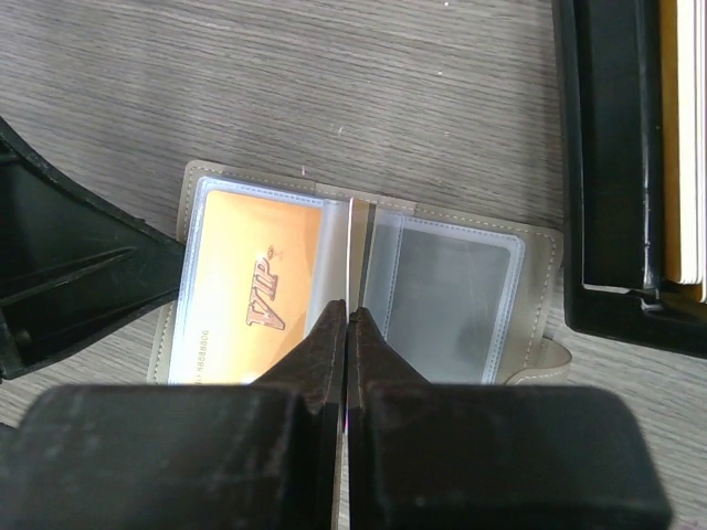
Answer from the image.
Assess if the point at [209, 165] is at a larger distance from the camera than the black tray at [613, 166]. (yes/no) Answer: yes
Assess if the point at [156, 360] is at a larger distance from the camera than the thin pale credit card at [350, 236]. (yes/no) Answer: yes
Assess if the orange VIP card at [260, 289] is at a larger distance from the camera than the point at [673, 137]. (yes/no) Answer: yes
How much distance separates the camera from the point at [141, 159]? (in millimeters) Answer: 198 mm
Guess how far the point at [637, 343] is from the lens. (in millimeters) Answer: 120 mm
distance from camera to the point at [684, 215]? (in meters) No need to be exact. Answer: 0.11 m
